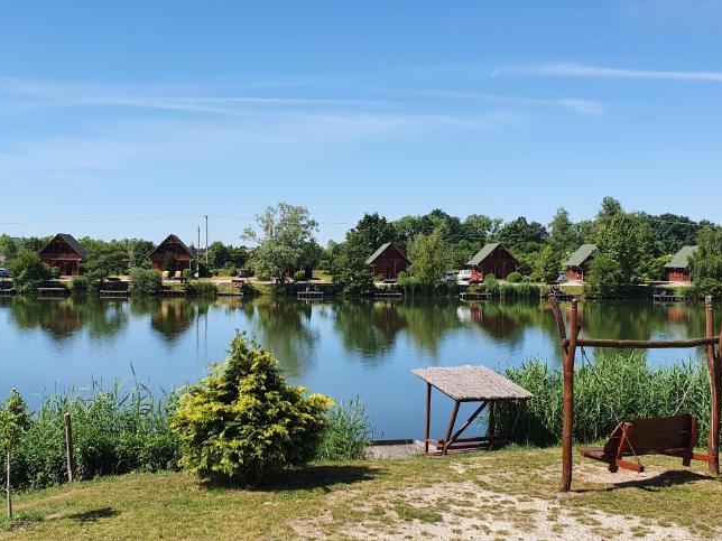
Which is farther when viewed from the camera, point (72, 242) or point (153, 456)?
point (72, 242)

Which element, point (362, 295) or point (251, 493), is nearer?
point (251, 493)

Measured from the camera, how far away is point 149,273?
6571 centimetres

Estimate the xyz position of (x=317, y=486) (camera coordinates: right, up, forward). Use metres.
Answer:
(-0.64, -3.14, 10.41)

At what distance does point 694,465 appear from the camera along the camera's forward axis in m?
12.3

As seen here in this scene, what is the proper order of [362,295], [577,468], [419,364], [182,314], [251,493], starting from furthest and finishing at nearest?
[362,295]
[182,314]
[419,364]
[577,468]
[251,493]

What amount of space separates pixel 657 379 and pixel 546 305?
46735mm

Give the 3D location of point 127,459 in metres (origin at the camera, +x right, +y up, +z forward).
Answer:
(-4.24, -3.45, 12.64)

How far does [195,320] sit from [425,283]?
2981 cm

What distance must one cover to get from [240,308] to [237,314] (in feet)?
15.0

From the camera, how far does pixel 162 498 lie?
9769 mm

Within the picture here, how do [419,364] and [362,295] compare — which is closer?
[419,364]

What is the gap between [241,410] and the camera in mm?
10066

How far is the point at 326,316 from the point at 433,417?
32424 millimetres

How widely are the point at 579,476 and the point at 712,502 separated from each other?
5.94ft

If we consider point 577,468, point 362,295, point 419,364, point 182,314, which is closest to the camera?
point 577,468

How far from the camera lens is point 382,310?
187 feet

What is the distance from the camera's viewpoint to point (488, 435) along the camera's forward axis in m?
15.9

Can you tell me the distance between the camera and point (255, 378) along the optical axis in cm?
1038

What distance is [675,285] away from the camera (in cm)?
7808

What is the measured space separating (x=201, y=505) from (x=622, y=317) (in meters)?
49.2

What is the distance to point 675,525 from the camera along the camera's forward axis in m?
8.97

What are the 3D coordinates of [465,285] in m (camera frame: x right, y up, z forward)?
(10.41, -1.48, 74.12)
